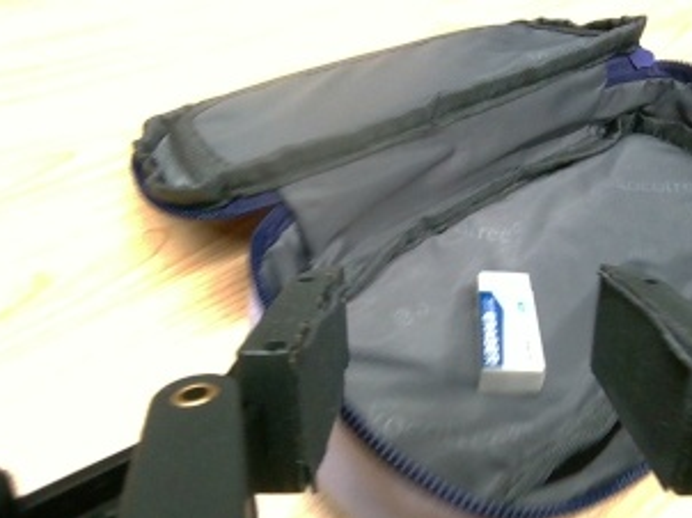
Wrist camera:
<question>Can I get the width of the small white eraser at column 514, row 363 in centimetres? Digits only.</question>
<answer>1.8</answer>
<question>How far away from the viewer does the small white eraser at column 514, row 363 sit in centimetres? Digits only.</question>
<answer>14.3</answer>
